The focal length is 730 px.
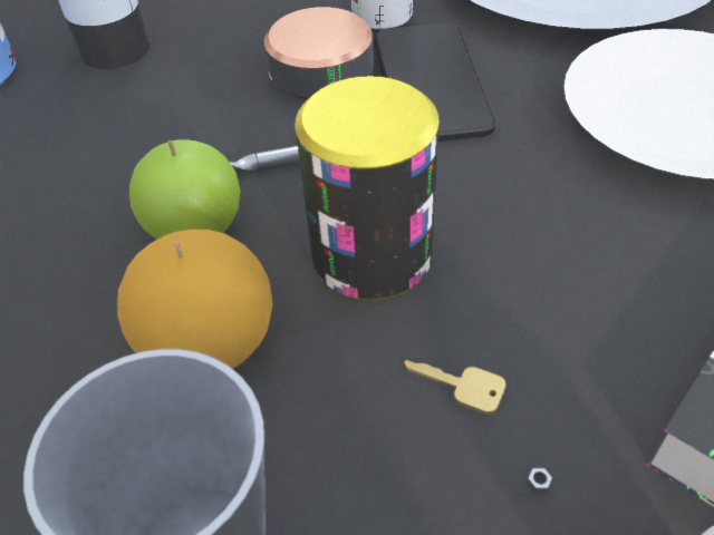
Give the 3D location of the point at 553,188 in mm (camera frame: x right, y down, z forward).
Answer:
(132, -53, 488)

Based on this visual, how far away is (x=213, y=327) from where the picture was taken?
35.2cm

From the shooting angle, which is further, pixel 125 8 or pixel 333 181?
pixel 125 8

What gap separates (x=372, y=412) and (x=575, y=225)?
0.19m

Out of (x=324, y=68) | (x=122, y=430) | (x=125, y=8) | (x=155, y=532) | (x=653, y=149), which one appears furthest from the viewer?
(x=125, y=8)

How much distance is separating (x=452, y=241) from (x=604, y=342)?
0.367 feet

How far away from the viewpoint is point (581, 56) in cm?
55.2

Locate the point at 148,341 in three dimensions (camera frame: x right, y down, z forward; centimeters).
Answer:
(-10.2, 3.6, 35.5)

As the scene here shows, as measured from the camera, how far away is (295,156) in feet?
1.67

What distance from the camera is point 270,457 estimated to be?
36.7cm

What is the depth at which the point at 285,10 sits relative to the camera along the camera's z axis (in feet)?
2.16

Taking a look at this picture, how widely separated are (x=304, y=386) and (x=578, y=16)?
0.42m

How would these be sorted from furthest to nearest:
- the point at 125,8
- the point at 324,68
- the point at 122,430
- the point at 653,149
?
the point at 125,8
the point at 324,68
the point at 653,149
the point at 122,430

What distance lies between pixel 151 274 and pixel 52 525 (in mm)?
135

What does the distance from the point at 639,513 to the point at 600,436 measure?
41 mm

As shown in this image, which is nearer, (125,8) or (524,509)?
(524,509)

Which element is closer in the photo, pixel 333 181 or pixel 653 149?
pixel 333 181

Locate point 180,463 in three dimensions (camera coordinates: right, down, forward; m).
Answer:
(-0.082, 0.091, 0.337)

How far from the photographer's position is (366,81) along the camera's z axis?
1.279 ft

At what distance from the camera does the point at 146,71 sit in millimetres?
602

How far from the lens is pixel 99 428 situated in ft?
0.97

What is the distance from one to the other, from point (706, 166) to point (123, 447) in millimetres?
401

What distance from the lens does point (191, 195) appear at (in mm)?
423
